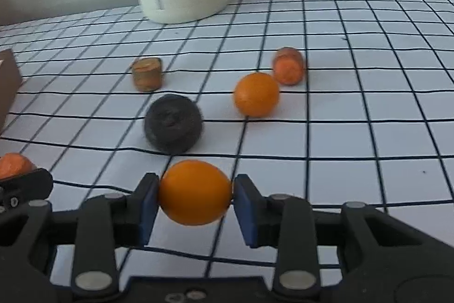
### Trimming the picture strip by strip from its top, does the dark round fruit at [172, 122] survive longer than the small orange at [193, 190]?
No

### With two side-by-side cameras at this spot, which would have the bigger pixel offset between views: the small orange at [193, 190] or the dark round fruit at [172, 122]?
The small orange

